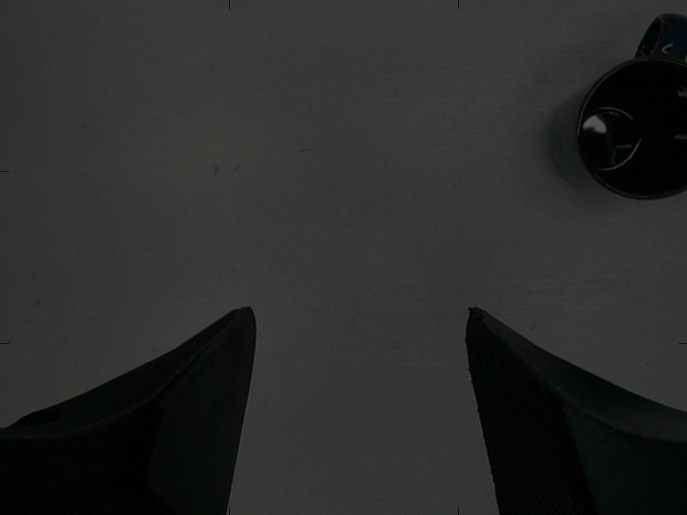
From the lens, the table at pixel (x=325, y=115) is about 32.4 centimetres away.
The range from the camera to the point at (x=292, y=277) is 34.3 centimetres.
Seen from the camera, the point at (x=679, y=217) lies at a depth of 29.4 centimetres.
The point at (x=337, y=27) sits 31.5 centimetres from the camera.
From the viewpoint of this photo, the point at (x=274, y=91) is 32.8 centimetres away.
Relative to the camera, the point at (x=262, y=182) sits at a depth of 33.8 centimetres.
